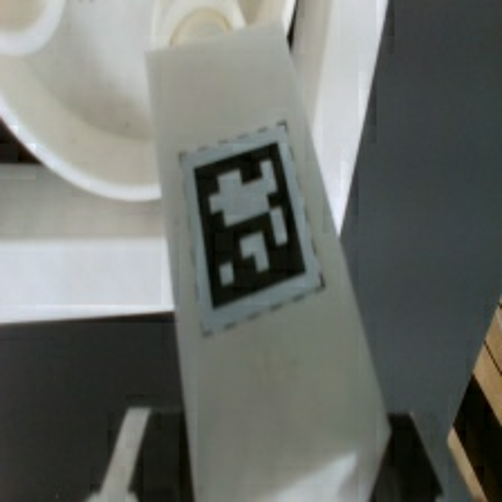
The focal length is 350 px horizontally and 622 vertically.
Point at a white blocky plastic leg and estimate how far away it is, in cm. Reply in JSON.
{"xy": [283, 397], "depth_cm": 6.8}
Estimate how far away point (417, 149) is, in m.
0.183
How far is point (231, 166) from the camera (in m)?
0.079
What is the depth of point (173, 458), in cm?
7.3
